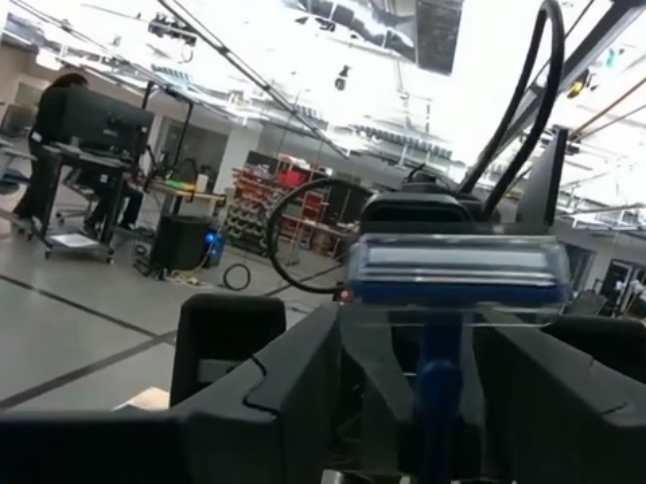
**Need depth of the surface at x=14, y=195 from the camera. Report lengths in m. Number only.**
4.146

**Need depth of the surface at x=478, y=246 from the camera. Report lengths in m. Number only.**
0.079

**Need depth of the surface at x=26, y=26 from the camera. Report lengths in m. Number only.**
4.933

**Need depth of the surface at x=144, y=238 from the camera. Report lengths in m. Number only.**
4.612

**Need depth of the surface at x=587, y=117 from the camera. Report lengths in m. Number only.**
4.112

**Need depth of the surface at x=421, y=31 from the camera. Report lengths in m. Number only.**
3.688

